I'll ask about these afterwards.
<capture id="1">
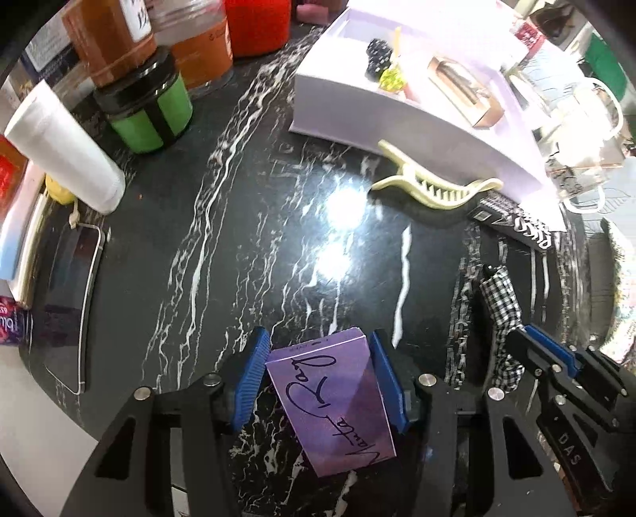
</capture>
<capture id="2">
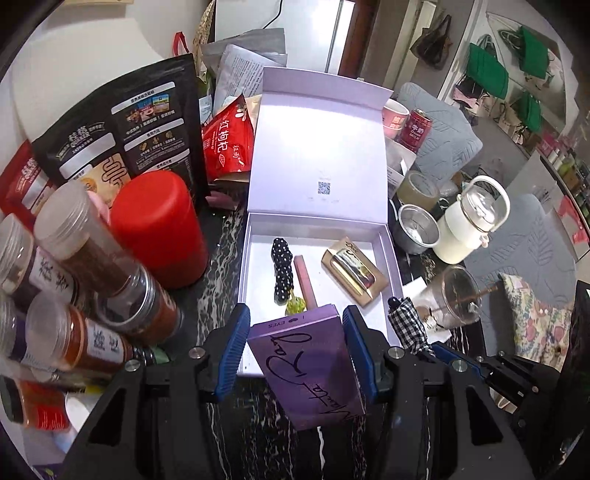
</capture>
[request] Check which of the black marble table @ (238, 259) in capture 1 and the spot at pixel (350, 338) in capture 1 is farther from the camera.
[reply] black marble table @ (238, 259) in capture 1
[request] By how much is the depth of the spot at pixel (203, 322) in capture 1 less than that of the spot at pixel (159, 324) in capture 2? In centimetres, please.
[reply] 8.3
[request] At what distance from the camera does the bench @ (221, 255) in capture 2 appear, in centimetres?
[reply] 34.6
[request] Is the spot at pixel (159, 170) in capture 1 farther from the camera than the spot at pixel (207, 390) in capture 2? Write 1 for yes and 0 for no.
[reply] 1
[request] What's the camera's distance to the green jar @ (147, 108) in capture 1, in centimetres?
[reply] 11.6
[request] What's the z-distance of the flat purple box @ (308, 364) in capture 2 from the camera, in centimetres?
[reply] 10.8
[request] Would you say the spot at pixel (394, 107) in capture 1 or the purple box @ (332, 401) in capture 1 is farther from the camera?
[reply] spot at pixel (394, 107) in capture 1
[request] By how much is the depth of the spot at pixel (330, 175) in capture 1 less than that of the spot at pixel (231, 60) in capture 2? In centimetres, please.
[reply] 16.7
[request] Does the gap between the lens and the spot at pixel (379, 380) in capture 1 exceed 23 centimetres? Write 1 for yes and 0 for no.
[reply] 0
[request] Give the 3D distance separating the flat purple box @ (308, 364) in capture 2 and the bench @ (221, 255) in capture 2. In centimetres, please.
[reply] 27.2
